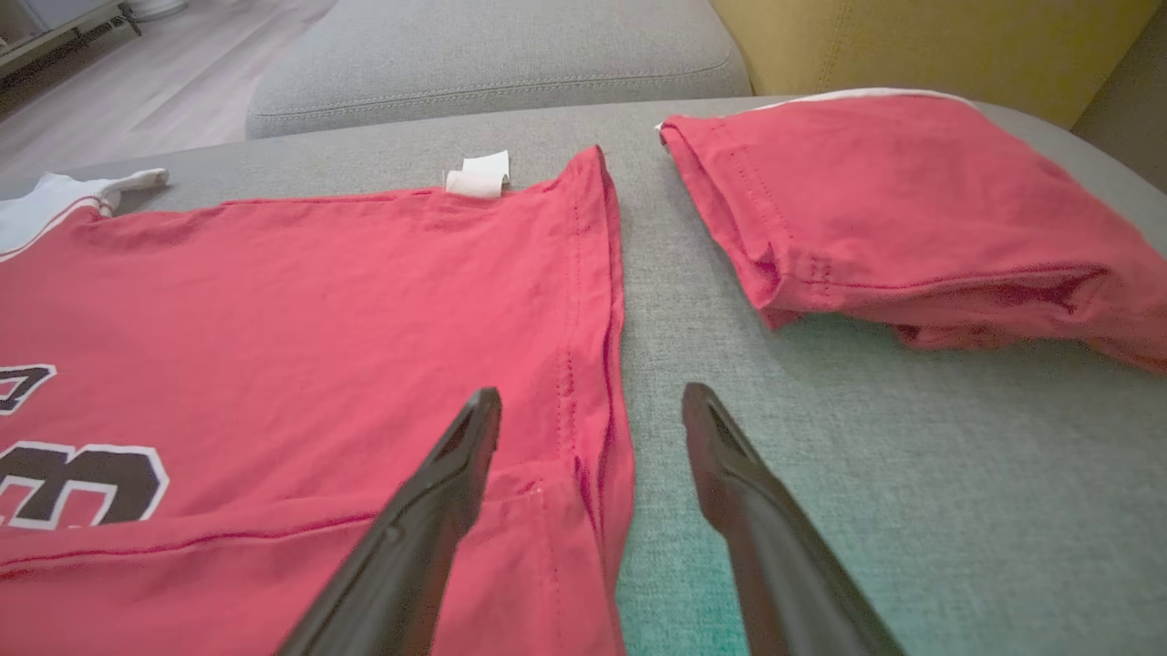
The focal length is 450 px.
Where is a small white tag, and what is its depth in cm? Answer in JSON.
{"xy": [479, 180], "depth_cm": 21.2}
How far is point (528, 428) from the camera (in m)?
0.138
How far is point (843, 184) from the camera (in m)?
0.153
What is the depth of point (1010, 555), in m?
0.116
